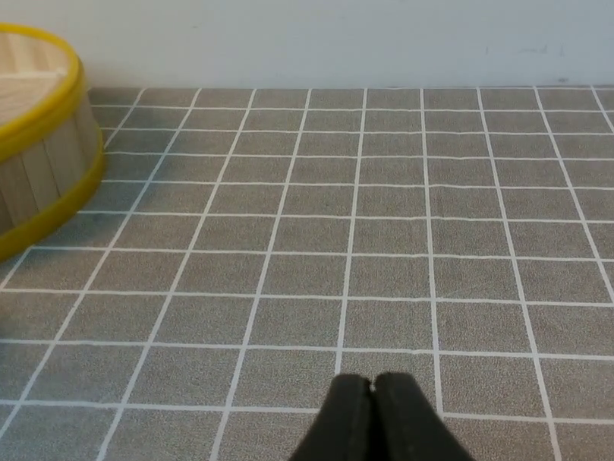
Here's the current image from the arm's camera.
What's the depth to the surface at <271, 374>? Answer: 12.4 in
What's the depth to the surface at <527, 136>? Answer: 19.6 in
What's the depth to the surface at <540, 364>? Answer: 12.1 in
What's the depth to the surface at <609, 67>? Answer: 22.2 in
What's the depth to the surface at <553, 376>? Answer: 11.9 in
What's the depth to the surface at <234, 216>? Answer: 17.0 in
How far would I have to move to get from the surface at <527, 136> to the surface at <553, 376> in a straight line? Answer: 9.6 in
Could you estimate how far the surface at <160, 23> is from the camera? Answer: 22.8 in
